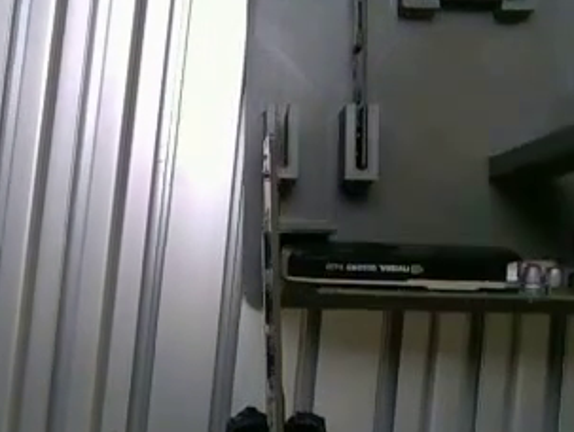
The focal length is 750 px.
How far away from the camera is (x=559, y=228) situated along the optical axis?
36.6 cm

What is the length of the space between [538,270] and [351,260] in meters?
0.076

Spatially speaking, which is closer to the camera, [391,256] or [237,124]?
[391,256]

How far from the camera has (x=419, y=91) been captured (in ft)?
1.201

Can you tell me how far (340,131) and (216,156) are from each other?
0.060 m

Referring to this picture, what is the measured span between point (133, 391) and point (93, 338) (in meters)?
0.032

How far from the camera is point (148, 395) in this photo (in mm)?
353

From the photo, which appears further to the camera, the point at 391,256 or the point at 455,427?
the point at 455,427

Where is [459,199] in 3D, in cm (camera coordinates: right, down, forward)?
(8.1, -0.8, 36.3)

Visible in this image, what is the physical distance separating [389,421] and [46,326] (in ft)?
0.562

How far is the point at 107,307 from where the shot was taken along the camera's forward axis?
13.96 inches

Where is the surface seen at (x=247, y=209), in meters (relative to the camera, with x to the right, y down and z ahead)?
(-0.020, -0.003, 0.360)

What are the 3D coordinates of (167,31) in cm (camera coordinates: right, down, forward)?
(-5.9, -9.1, 36.7)

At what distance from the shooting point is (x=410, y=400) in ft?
1.195

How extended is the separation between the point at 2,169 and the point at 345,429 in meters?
0.209

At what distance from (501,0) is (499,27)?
0.044 ft

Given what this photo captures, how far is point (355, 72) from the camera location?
1.187ft

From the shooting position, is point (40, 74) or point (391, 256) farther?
point (40, 74)

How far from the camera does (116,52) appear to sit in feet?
1.194

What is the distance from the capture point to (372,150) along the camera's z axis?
1.127ft

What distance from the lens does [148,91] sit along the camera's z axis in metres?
0.364
